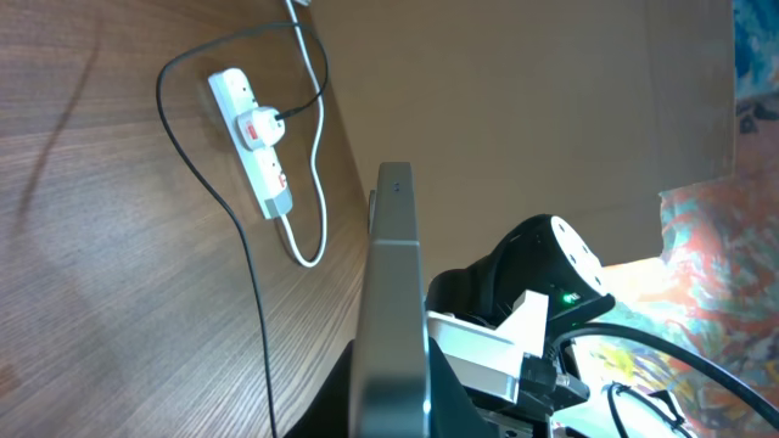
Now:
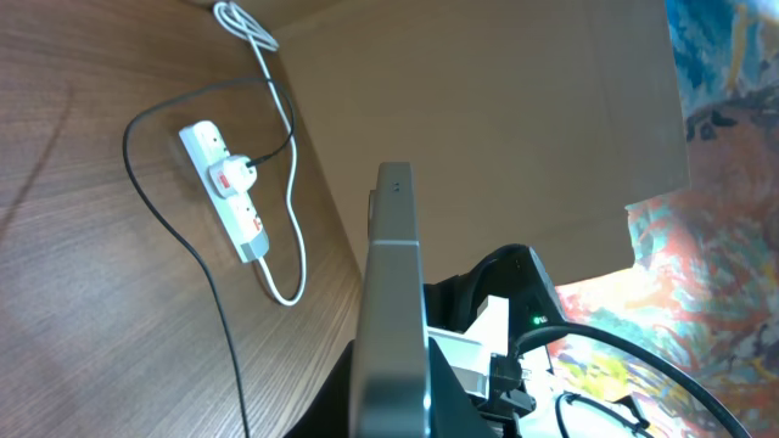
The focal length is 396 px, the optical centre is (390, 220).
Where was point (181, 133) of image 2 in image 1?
[211, 79]
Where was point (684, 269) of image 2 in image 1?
[705, 266]
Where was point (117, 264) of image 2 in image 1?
[143, 206]
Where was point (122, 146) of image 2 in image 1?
[155, 88]
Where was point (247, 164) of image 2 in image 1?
[276, 117]
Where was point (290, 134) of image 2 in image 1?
[318, 93]
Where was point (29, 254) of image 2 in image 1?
[57, 185]
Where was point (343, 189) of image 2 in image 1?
[367, 155]
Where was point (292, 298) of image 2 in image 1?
[312, 260]
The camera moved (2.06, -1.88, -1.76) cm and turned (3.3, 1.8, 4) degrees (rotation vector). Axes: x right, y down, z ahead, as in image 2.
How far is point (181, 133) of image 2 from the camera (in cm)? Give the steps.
Same point in image 1: (211, 79)
Lens distortion: small
Without the rotation = (211, 79) rotated by (-3.3, -1.8, -4) degrees = (191, 115)
Disparity in y = 115 - 133 = -18 px
Pixels from centre = 115 - 220 = -105 px
Depth = (focal length · move down - pixels from centre · move ahead) / disparity = (396 · (-1.88) - (-105) · (-1.76)) / (-18) = (-744.48 - 184.8) / (-18) = -929.28 / (-18) = 51.6 cm
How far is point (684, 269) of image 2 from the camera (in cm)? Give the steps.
Same point in image 1: (705, 266)
Lens distortion: small
Without the rotation = (705, 266) rotated by (-3.3, -1.8, -4) degrees = (690, 267)
Disparity in x = 690 - 684 = 6 px, too small to triangulate
Estimated depth ≈ 211.8 cm
